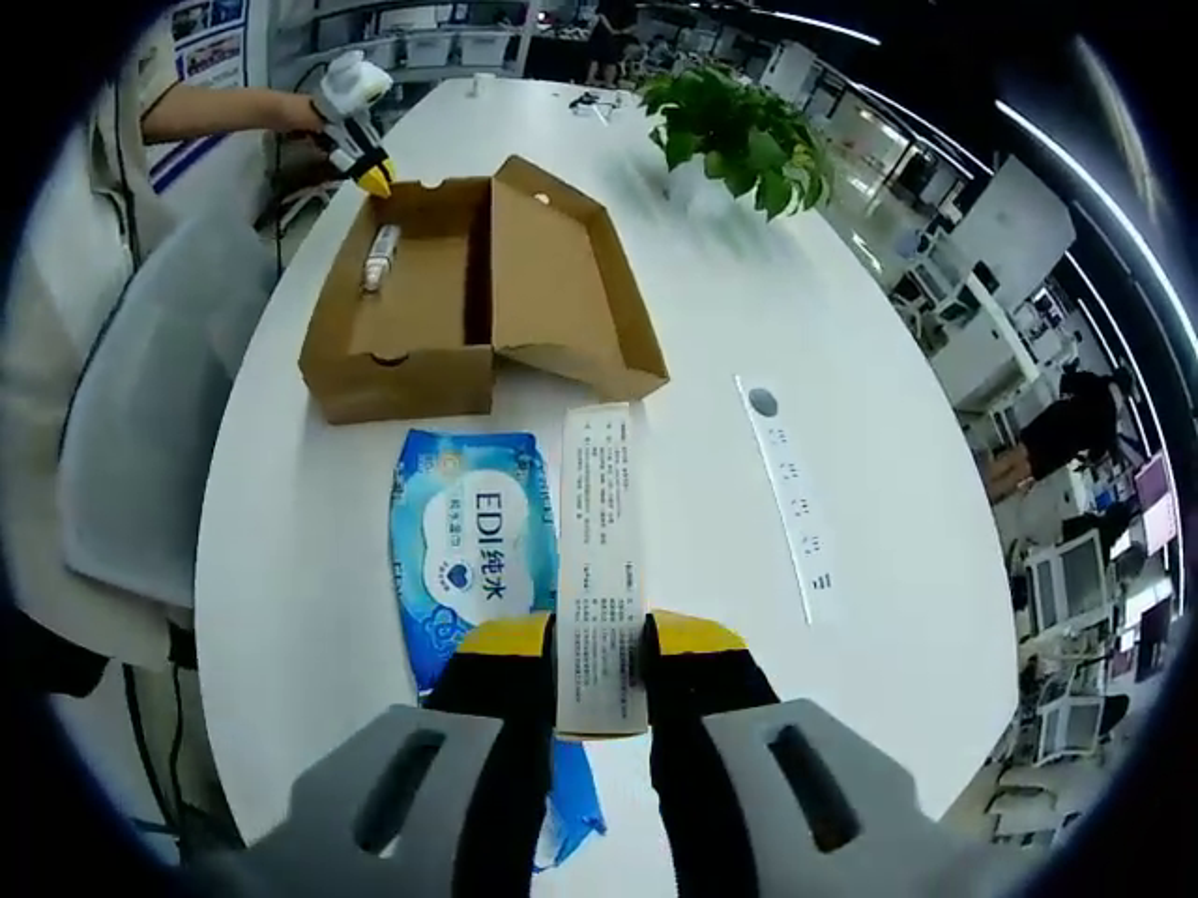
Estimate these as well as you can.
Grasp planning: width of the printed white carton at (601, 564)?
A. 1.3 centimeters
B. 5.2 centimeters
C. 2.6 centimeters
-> C. 2.6 centimeters
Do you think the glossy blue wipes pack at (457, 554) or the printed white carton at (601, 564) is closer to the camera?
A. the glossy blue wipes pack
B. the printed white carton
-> B. the printed white carton
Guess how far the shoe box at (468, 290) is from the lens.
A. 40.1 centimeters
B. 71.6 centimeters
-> A. 40.1 centimeters
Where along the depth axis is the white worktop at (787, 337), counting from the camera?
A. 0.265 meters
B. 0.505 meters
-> B. 0.505 meters
